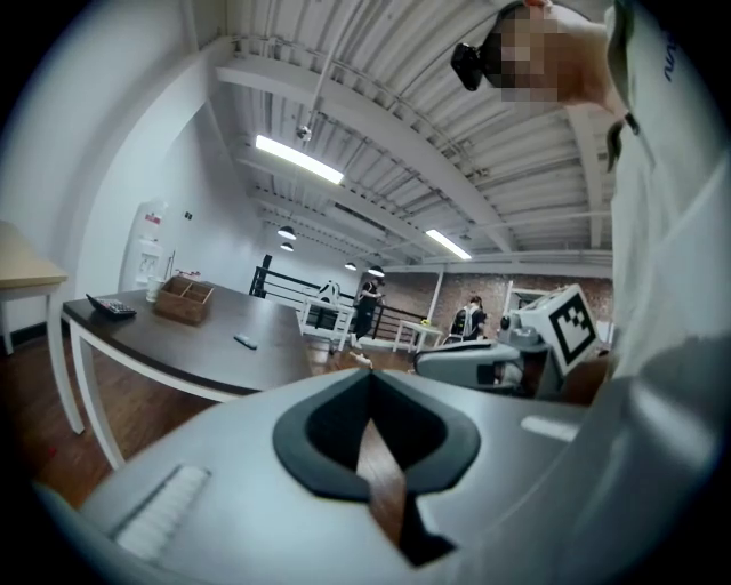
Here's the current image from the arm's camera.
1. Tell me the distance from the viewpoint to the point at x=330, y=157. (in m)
2.412 m or so.
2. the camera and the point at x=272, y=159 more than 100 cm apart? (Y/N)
Y
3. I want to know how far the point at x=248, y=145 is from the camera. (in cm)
Approximately 226.1 cm.
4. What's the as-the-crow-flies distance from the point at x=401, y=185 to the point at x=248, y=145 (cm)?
Roughly 297.4 cm in a straight line.
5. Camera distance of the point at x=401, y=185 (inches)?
The point at x=401, y=185 sits about 107.2 in away.
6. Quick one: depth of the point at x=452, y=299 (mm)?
About 4408 mm from the camera.
